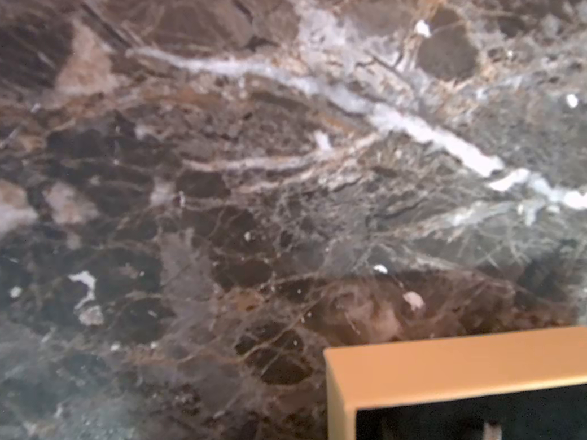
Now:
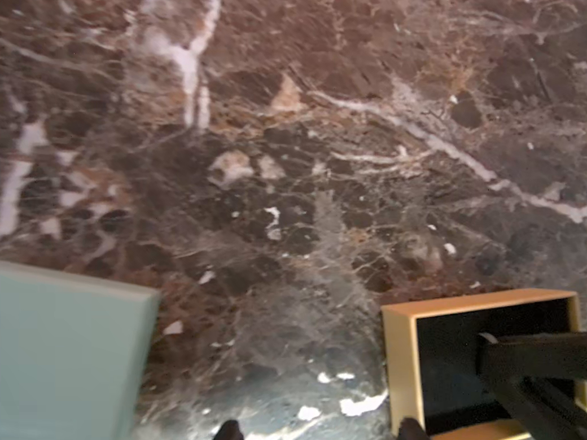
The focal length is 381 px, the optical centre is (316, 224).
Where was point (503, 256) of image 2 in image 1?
[510, 301]
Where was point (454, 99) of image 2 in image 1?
[423, 28]
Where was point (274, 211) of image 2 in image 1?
[86, 278]
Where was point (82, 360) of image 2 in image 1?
out of view
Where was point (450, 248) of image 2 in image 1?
[414, 300]
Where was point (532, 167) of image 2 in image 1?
[573, 141]
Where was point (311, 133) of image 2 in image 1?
[142, 130]
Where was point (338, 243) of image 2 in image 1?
[210, 316]
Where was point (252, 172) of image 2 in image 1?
[36, 216]
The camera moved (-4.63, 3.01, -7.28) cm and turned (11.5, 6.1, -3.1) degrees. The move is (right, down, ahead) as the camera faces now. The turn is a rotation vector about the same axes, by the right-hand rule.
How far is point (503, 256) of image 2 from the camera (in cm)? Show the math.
In image 1: (510, 301)
Lens distortion: small
Without the rotation = (510, 301) rotated by (-11.5, -6.1, 3.1) degrees = (465, 389)
Parallax in y = 389 - 256 = 133 px
Pixels from centre = 389 - 224 = 165 px
Depth = (focal length × move down - pixels from centre × move ahead) / parallax = (381 × 3.01 - 165 × (-7.28)) / 133 = (1146.81 - (-1201.2)) / 133 = 2348.01 / 133 = 17.7 cm
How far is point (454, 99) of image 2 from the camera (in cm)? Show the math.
In image 1: (423, 28)
Lens distortion: small, but non-square pixels can throw off triangulation
Depth by eye ≈ 17.8 cm
